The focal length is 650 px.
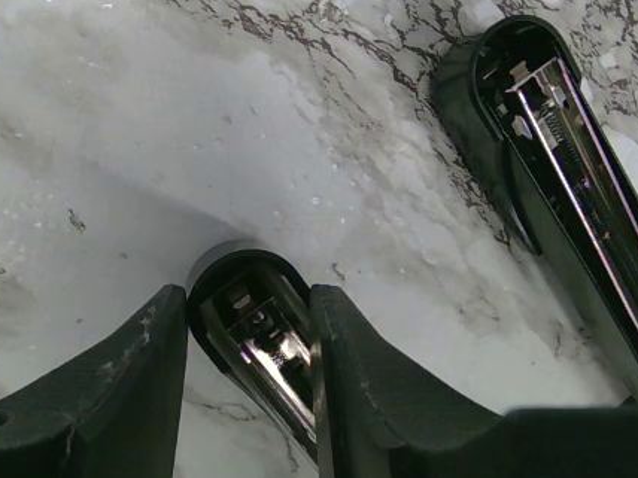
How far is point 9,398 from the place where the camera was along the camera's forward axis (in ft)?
0.268

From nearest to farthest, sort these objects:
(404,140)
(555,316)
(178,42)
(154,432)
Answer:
(154,432) < (178,42) < (404,140) < (555,316)

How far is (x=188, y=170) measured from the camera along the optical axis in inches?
6.30

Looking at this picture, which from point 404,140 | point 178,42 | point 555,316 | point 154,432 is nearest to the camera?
point 154,432

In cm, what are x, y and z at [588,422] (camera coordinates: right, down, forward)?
(1.4, 1.0, 3.5)

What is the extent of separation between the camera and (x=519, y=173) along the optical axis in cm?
16.1

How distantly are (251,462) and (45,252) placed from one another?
3.29 inches

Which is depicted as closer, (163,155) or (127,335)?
(127,335)

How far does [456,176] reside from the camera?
0.591 ft

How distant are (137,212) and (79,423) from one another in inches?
3.74

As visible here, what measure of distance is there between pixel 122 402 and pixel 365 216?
0.351 feet

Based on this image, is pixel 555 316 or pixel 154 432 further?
pixel 555 316

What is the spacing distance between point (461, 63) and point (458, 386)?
0.098 metres

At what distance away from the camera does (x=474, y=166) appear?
179mm

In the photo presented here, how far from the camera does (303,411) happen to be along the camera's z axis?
165 millimetres

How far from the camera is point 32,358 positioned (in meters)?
0.162

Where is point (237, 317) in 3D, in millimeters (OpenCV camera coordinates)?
(-20, 19, 155)

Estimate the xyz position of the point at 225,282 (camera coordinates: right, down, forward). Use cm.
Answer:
(-2.2, 1.0, 15.3)

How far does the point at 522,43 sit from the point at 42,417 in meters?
0.125

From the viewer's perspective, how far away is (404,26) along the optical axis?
0.542 ft

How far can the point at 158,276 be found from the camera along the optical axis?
16.5 cm

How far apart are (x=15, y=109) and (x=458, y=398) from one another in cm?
11.9

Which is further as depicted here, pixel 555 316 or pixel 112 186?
pixel 555 316
